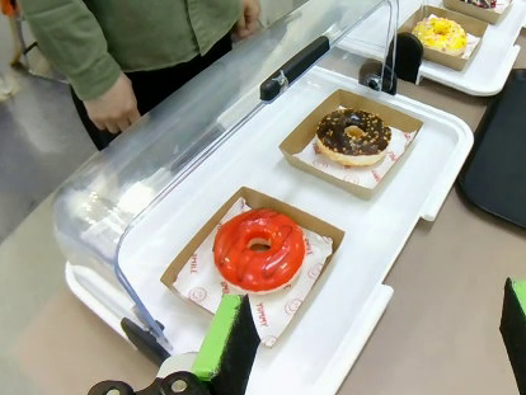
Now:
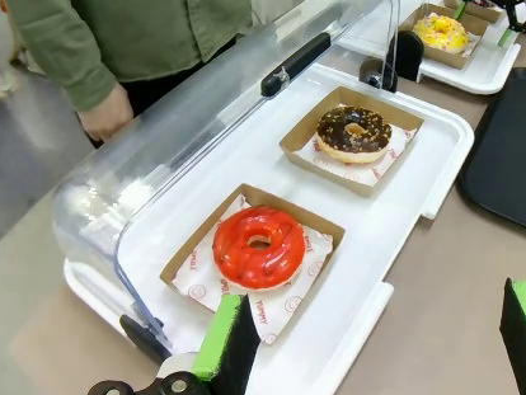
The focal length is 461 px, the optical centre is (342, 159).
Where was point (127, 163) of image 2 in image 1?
[128, 166]
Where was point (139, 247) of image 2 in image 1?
[140, 250]
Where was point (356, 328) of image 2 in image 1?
[356, 330]
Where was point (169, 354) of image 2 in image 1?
[169, 355]
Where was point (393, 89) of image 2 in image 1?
[392, 91]
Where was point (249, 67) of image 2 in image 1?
[249, 70]
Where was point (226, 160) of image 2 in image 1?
[227, 163]
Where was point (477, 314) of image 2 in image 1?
[476, 316]
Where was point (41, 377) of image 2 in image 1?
[43, 380]
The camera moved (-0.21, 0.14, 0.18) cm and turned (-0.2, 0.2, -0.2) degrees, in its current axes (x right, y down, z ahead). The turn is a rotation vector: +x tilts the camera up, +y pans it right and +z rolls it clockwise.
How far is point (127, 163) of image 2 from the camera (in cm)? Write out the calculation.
In image 1: (128, 166)
Lens distortion: too large to triangulate
Estimated depth ~ 31.3 cm
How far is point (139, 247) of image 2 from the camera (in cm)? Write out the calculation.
In image 1: (140, 250)
Lens distortion: too large to triangulate
Estimated depth ~ 45.9 cm
